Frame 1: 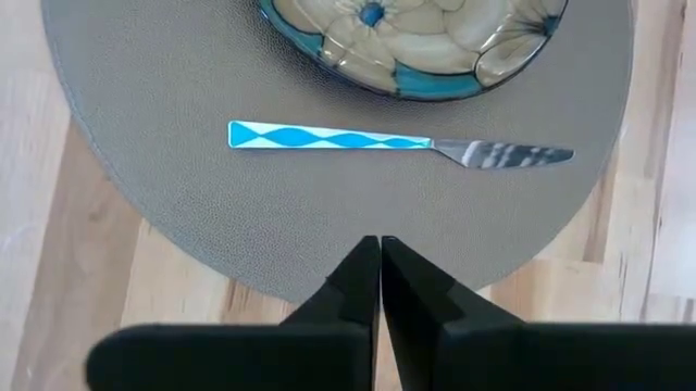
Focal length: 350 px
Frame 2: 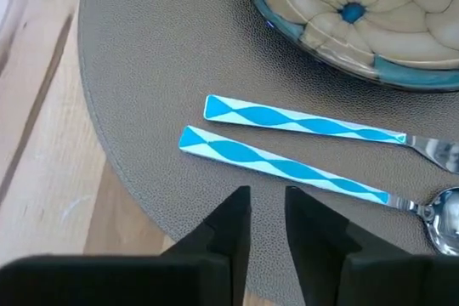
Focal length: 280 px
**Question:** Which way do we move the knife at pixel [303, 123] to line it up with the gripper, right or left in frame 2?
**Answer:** left

